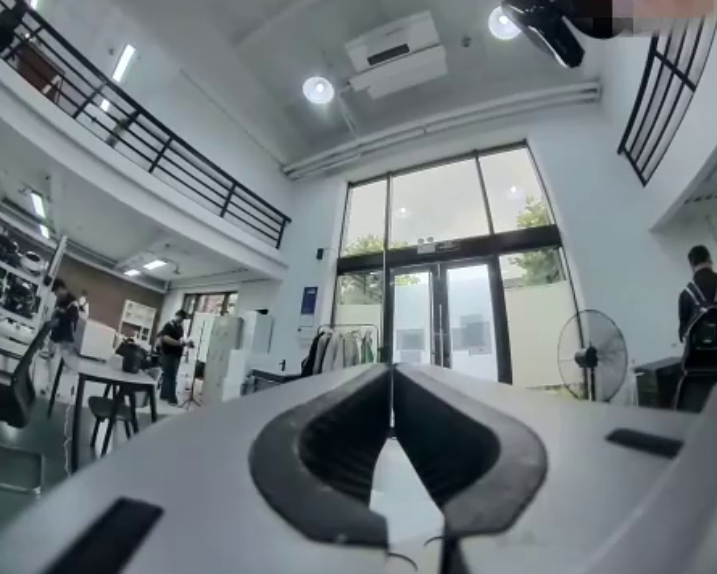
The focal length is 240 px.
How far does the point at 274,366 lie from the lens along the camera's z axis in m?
4.174

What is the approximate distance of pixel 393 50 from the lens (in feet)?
7.377

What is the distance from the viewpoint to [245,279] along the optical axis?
16.968 ft

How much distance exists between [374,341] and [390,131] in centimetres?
352.1

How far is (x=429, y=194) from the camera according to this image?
12.751 ft

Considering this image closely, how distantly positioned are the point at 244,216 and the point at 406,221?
2.964 m

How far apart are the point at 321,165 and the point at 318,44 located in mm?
2387

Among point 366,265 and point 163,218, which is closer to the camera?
point 163,218

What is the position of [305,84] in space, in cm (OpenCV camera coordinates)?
(-97.9, -325.9, 313.8)

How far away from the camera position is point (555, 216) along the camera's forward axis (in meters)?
2.646

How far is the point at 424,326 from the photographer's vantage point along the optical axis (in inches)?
134.25

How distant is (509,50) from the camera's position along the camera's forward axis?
247.0cm

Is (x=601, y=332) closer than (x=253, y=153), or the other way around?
(x=601, y=332)

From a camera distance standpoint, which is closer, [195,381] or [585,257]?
[585,257]

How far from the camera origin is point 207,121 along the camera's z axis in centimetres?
337.3

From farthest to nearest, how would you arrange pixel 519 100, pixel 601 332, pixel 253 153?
pixel 253 153 > pixel 519 100 > pixel 601 332

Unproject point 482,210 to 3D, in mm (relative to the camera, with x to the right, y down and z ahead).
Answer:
(1919, -1149, 3323)

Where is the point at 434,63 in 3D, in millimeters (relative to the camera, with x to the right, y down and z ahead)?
(1104, -3416, 2655)

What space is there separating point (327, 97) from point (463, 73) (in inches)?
101.24

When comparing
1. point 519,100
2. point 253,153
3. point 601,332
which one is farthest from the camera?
point 253,153

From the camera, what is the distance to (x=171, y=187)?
9.041 ft

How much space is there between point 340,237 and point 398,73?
10.026ft

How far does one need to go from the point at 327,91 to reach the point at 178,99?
2.599m
